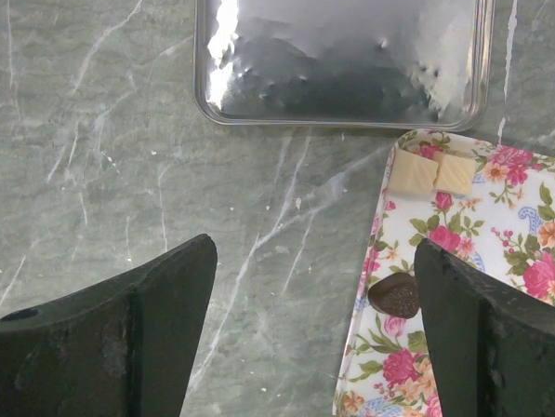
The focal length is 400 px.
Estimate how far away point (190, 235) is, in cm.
25.8
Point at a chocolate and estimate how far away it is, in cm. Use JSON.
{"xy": [392, 295], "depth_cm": 26.5}
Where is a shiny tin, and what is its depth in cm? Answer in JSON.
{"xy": [351, 48], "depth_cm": 25.7}
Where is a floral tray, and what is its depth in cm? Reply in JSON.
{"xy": [540, 228], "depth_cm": 28.5}
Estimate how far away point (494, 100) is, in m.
0.275
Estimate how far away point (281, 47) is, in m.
0.251
